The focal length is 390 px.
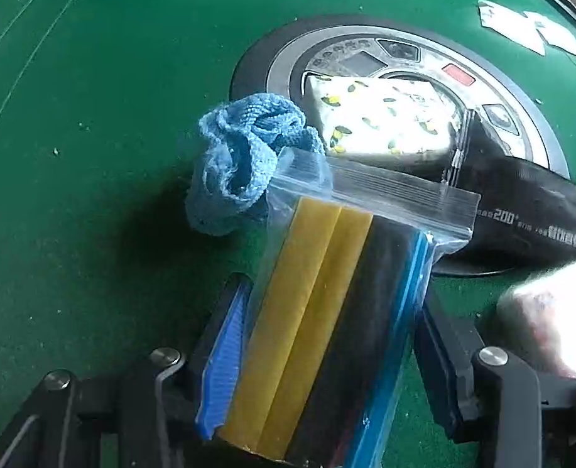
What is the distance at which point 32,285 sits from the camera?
0.432 ft

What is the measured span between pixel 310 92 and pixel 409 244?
102mm

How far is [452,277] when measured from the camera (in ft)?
0.520

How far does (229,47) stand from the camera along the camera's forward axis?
0.225 meters

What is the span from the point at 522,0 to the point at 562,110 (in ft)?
0.944

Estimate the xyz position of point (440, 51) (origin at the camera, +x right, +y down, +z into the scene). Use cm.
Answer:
(11.8, -14.1, 26.0)

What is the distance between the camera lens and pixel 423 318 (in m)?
0.095

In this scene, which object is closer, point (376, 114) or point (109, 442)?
point (109, 442)

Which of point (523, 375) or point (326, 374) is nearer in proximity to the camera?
point (523, 375)

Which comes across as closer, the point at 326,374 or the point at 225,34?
the point at 326,374

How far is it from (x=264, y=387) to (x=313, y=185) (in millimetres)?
63

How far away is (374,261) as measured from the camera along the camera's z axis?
4.15 inches

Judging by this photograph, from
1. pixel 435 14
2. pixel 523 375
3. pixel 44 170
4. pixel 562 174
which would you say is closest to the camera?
pixel 523 375

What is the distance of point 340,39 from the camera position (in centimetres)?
24.5

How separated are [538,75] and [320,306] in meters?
0.320

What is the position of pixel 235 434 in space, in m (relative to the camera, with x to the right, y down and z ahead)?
(-0.015, 0.055, 0.096)

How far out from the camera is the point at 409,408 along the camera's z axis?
12.8cm

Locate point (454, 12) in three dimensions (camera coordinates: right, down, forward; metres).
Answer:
(0.164, -0.219, 0.314)

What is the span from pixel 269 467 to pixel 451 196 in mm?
108

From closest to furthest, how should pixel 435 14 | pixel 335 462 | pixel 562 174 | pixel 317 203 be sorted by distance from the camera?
pixel 335 462, pixel 317 203, pixel 562 174, pixel 435 14

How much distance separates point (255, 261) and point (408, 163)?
0.082m

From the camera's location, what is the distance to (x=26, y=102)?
179 mm

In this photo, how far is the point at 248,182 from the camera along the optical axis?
4.80 inches
